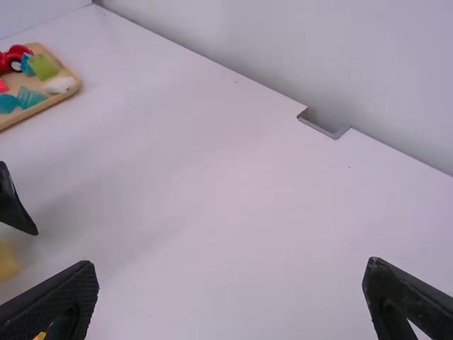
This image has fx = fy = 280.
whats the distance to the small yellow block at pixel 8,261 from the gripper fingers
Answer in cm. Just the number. 30.0
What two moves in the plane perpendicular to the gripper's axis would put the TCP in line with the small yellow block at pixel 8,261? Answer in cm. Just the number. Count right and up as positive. (-22.7, -13.3)
